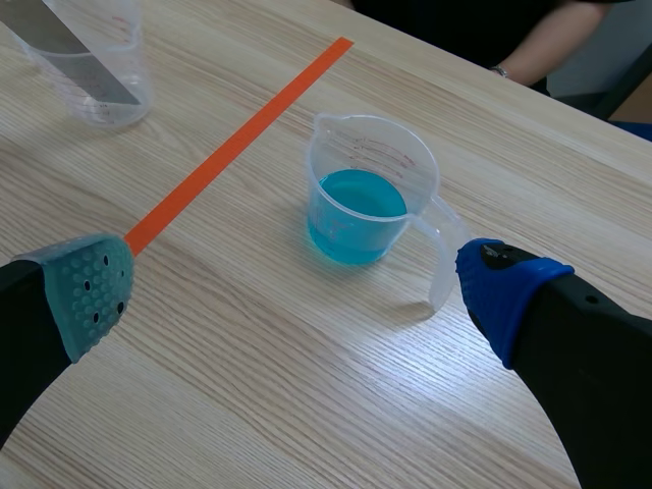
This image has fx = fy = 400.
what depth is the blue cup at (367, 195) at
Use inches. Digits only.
13.4
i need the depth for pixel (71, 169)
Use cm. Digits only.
34.1
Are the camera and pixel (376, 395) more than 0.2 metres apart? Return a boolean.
True
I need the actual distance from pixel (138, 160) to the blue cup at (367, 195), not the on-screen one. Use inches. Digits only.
8.2
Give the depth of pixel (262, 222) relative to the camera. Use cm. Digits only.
33.7
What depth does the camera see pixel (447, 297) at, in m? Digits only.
0.307
